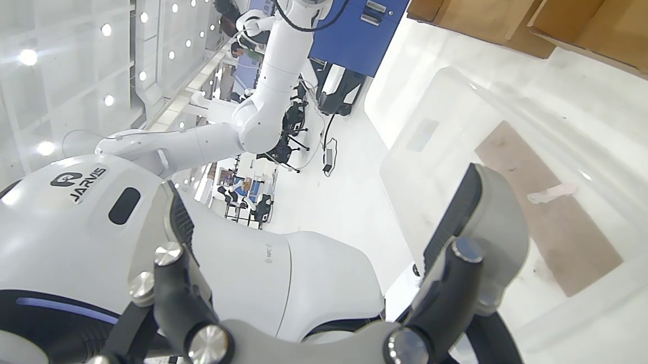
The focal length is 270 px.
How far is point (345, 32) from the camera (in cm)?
137.1
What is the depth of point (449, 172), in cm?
43.4
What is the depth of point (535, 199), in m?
0.30
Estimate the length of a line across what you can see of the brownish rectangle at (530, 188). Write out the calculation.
Actual size: about 20.6 cm
Opposite edges: (491, 133), (596, 280)
Apparent size = sqrt((596 - 491)^2 + (280 - 133)^2) = 181 px
